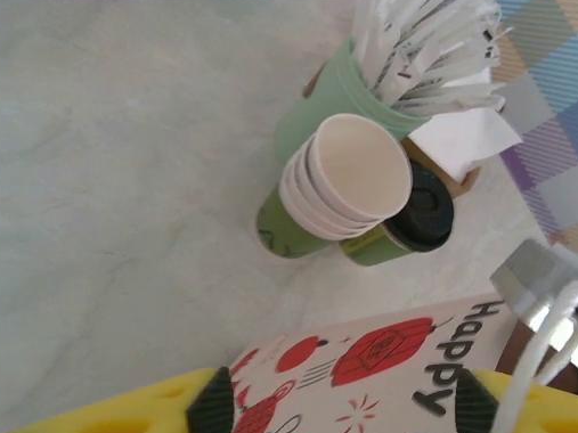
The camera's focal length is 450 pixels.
How far would the fingers have to move in a straight line to touch the stacked cups at (350, 171)? Reply in plain English.

Straight-line range from the fingertips to the stacked cups at (350, 171): 29.7 centimeters.

What's the fingertip-to-target distance if the target is the takeout coffee at (415, 213)? Answer in a sentence.

The takeout coffee at (415, 213) lies roughly 31.7 centimeters from the fingertips.

